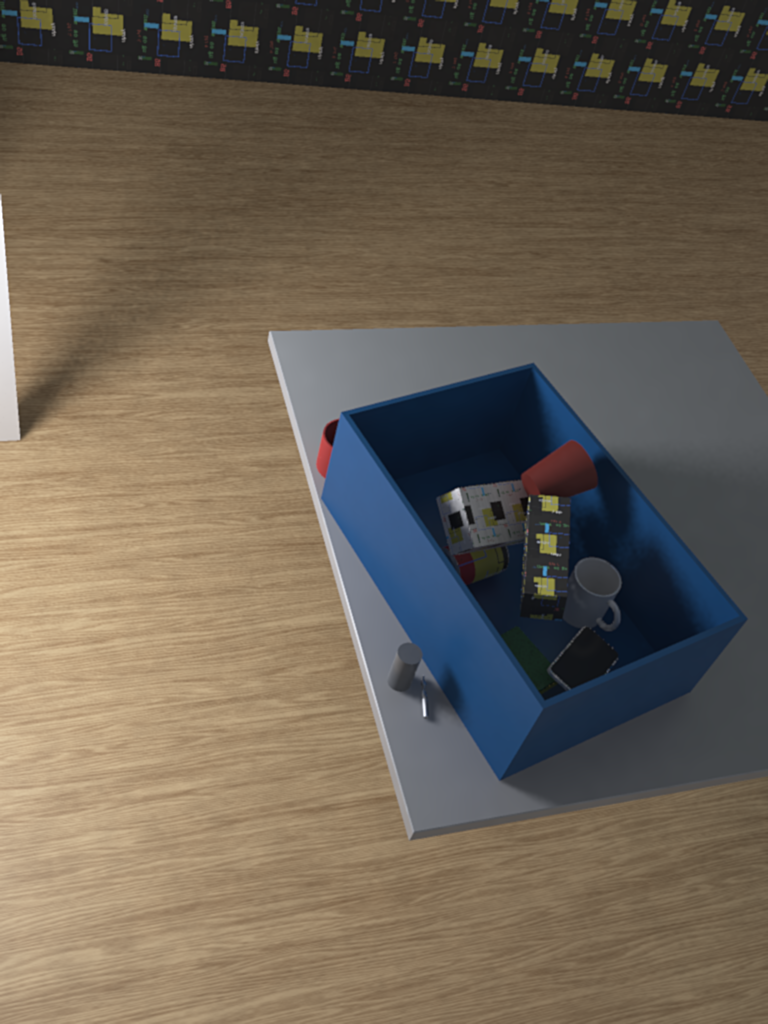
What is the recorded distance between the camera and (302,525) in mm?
2951

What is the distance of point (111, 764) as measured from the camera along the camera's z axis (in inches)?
94.79

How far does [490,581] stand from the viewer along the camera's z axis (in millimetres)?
1904

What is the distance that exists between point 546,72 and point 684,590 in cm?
347.7

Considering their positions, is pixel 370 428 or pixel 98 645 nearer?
pixel 370 428

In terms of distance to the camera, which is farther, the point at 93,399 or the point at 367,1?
the point at 367,1

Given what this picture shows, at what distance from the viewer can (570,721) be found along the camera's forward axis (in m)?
1.61

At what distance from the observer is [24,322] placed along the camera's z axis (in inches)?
127.66

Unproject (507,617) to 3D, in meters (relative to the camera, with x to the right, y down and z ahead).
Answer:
(0.211, 0.180, 1.860)

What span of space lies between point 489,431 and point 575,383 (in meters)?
0.34

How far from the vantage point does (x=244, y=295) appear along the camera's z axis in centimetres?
351.9

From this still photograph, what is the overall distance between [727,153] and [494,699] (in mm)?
3902

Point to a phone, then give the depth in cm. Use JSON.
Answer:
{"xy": [583, 660], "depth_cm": 178.5}

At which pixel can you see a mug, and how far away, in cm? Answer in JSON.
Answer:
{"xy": [588, 603], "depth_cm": 182.4}

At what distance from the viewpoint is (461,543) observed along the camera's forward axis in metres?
1.77

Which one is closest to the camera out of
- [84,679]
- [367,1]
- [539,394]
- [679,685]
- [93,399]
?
[679,685]

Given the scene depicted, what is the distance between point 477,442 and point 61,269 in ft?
6.30

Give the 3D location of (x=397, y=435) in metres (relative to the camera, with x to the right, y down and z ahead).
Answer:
(0.024, -0.134, 1.908)

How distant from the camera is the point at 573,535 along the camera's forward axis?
198.9 centimetres
